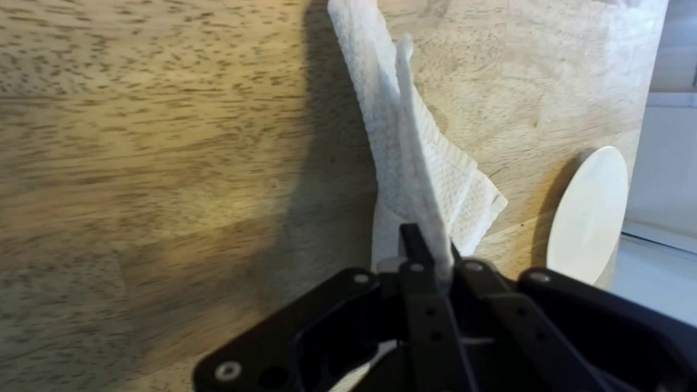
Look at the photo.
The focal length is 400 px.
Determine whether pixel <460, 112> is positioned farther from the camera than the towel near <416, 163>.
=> yes
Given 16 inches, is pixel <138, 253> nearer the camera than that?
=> yes
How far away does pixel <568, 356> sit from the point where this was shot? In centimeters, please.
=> 8.0 centimeters
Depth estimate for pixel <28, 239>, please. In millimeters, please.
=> 148 millimeters
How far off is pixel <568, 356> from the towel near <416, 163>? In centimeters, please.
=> 10.4 centimeters
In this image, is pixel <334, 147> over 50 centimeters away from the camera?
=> no
